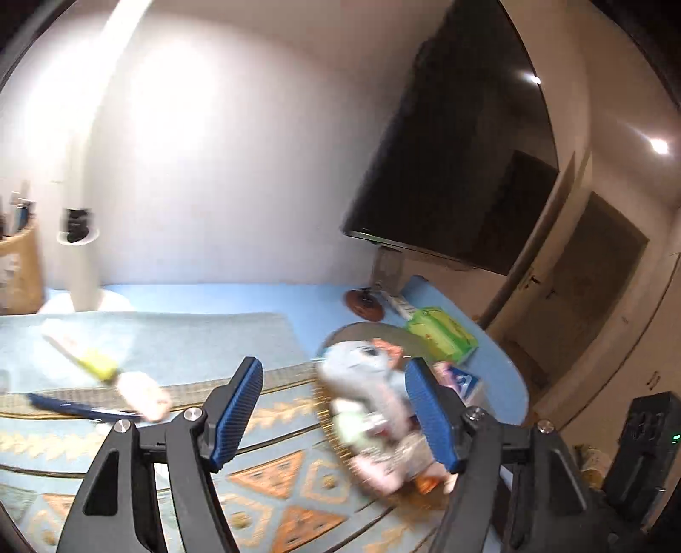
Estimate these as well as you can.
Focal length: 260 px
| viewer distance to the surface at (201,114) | 8.6 in |
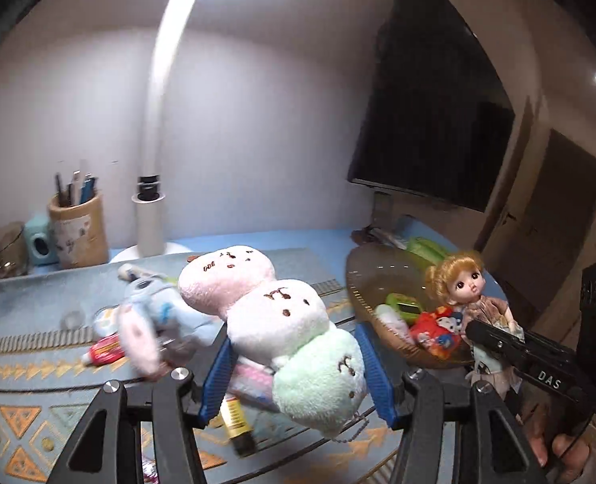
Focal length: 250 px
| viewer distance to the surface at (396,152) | 17.2 in |
